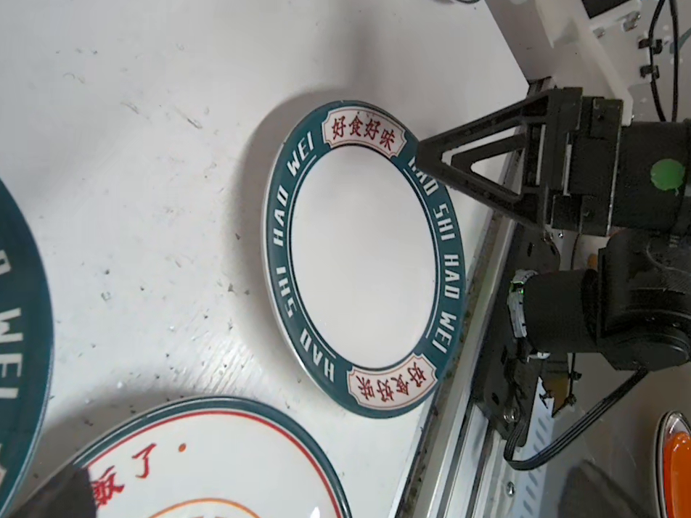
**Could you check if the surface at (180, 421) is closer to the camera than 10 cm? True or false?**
false

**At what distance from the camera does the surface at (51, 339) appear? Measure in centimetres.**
17.2

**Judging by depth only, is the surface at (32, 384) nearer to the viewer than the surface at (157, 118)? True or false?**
true

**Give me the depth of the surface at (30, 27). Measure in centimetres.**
19.1

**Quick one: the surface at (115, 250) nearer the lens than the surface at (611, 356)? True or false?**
true

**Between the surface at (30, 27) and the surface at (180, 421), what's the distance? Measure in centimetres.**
16.5

